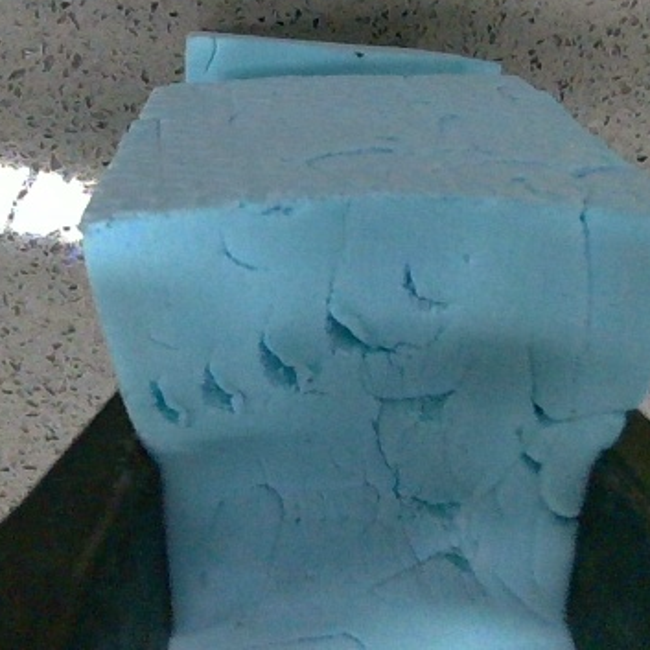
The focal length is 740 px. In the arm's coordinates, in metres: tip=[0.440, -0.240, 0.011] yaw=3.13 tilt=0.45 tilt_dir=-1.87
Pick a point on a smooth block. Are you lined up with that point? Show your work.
Smooth block: pixel (387, 295)
Going straight down, the gripper lands at: (356, 352)
Offset right in the picture ≈ -0.005 m, ignoring height (the point only appears right of the landing spot because of the viewpoint)
Offset up in the picture ≈ 0.014 m
Picture right, in the arm's axes = (cos(yaw), sin(yaw)) = (cos(3.13), sin(3.13)) = (-1.000, 0.012)
Picture up, in the arm's axes = (-sin(yaw), cos(yaw)) = (-0.012, -1.000)
Move = offset right × picture right + offset up × picture up = -0.005 × (-1.000, 0.012) + 0.014 × (-0.012, -1.000) = (0.005, -0.014) m
Target = tip + move = (0.440, -0.240) + (0.005, -0.014) = (0.445, -0.254) m
Distance to move = √(0.005² + (-0.014)²) = 0.015 m
Lined up (within 0.02 m)? 0.015 < 0.02, so yes
